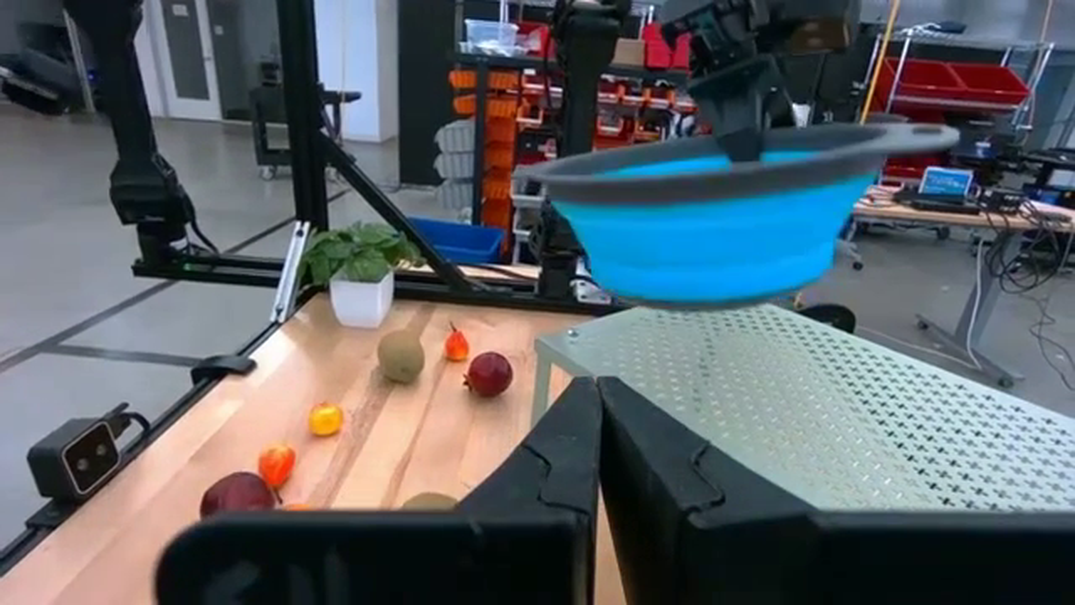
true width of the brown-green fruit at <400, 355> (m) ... 0.050
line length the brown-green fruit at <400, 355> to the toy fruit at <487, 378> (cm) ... 10.1
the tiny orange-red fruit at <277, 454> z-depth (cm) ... 44.6
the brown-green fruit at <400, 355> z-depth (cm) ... 59.3
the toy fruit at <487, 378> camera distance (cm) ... 57.8
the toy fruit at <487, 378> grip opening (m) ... 0.047
